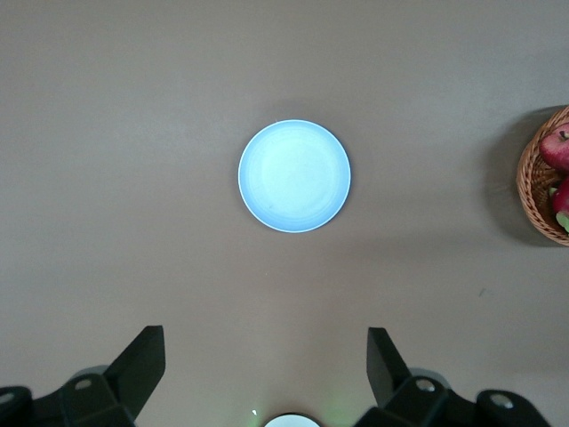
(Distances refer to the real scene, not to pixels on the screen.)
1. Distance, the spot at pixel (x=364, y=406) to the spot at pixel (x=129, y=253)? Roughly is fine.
22 inches
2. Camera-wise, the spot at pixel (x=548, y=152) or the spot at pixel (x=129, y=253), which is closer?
The spot at pixel (x=548, y=152)
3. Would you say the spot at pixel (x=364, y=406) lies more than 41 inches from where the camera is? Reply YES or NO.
NO
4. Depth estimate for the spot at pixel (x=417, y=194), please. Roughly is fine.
25 inches
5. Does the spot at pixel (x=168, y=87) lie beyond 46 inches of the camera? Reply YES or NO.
NO
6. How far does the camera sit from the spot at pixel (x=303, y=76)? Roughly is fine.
24 inches
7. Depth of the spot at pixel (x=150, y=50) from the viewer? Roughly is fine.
24 inches
